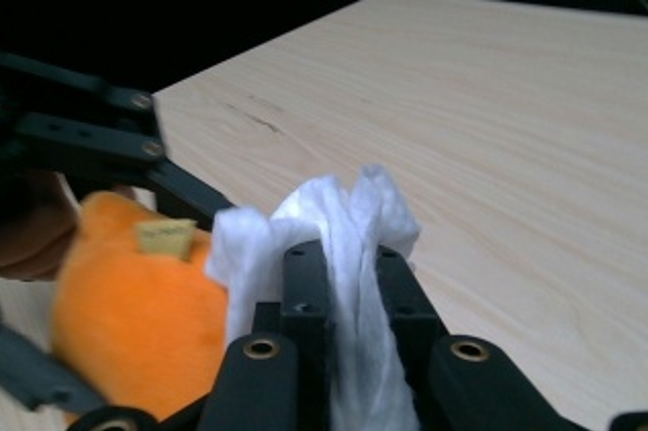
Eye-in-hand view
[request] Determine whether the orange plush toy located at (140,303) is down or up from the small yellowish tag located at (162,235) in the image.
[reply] down
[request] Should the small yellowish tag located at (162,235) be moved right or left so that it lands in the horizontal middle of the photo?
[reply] right
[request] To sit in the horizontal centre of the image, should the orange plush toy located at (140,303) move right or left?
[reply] right
